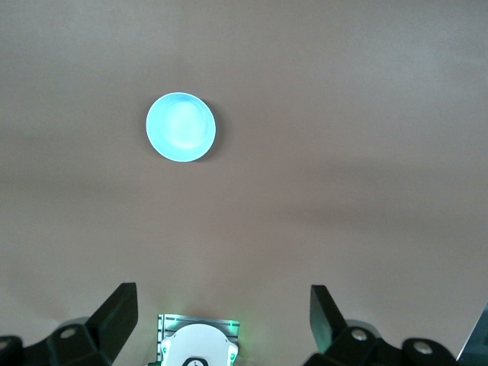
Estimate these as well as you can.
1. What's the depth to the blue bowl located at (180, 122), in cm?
54.7 cm.
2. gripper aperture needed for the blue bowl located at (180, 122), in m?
0.119 m.
